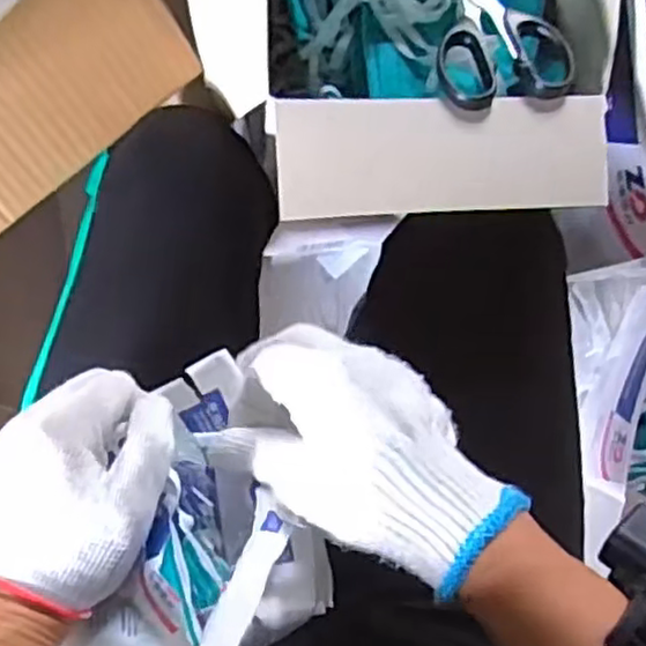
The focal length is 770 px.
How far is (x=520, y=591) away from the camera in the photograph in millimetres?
307

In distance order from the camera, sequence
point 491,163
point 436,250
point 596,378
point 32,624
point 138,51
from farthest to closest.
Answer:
point 596,378 → point 436,250 → point 138,51 → point 491,163 → point 32,624

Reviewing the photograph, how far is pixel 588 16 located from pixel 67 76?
317 mm

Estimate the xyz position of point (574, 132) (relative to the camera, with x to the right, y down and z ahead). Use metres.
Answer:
(0.138, -0.102, 0.446)

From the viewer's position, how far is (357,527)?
33.1 centimetres

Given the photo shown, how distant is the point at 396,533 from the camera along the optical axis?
32.3 cm

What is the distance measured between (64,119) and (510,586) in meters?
0.373

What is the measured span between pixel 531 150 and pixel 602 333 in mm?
652

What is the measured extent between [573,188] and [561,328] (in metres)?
0.128

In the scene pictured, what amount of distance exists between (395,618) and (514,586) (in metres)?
0.106

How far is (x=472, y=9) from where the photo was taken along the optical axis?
48.1 centimetres

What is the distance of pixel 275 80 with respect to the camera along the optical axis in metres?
0.587

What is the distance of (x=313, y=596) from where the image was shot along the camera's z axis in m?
0.350

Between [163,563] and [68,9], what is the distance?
0.320m

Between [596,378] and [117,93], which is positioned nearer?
[117,93]

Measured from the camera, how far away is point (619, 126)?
1.653 feet

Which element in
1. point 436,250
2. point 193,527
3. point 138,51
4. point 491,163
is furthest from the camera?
point 436,250

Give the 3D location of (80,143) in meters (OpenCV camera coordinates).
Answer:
(-0.151, -0.109, 0.494)

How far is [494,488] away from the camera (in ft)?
1.109

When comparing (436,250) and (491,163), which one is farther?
(436,250)

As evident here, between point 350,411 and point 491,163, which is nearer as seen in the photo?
point 350,411

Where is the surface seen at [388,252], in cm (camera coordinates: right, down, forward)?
(4.7, -4.8, 56.6)

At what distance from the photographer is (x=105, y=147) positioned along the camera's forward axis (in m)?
0.500
